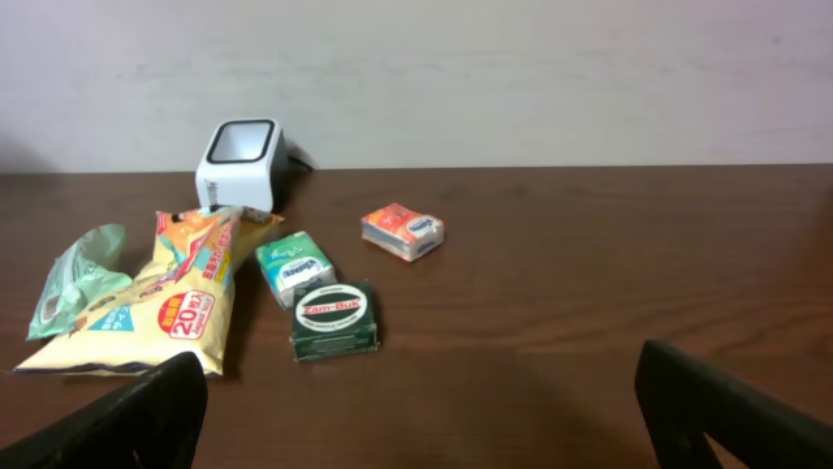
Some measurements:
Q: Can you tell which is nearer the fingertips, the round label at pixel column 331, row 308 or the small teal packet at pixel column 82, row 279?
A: The round label
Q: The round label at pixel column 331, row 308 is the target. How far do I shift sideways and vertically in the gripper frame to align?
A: Left 6.4 cm; down 11.7 cm
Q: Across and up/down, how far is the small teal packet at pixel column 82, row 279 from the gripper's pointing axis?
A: Left 27.3 cm; down 10.7 cm
